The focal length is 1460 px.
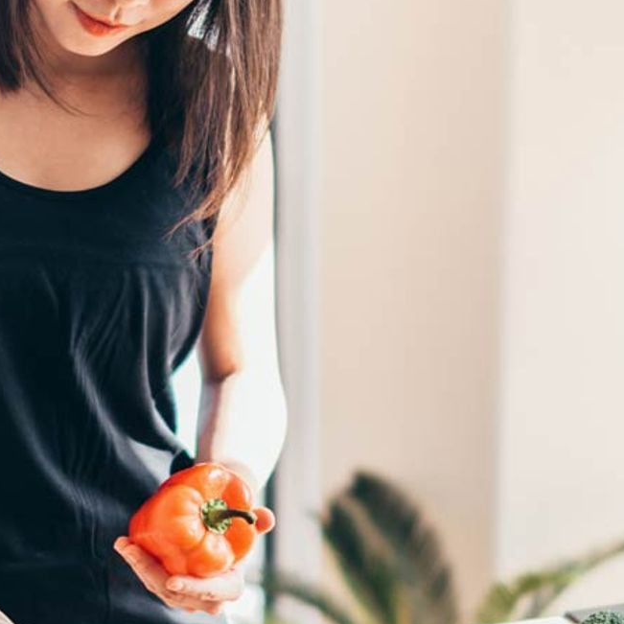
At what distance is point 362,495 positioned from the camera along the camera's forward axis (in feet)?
10.7

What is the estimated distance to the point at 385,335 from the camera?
324 cm

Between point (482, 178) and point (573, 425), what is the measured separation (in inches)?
21.6

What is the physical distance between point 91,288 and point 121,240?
0.20 ft

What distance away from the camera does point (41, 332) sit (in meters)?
1.49

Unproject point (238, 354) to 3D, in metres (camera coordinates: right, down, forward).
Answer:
(-0.09, 0.05, 1.71)

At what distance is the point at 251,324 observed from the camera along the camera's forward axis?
1732 mm

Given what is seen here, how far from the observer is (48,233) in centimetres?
147

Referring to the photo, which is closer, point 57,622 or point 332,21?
point 57,622

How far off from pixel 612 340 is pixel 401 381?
49 cm

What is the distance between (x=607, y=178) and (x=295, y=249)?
75 centimetres

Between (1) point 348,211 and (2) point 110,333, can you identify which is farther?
(1) point 348,211

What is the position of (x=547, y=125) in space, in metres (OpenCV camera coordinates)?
(0.46, -0.37, 2.92)

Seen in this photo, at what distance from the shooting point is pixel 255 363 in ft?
5.69

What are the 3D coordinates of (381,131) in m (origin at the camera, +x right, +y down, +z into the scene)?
(0.15, -0.39, 3.16)

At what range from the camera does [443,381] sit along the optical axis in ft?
10.6

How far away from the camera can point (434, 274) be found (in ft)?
10.5

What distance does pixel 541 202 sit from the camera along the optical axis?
2.95 metres

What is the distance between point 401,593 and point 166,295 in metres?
1.77

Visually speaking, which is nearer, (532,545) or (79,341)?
(79,341)

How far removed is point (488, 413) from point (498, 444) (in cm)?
12
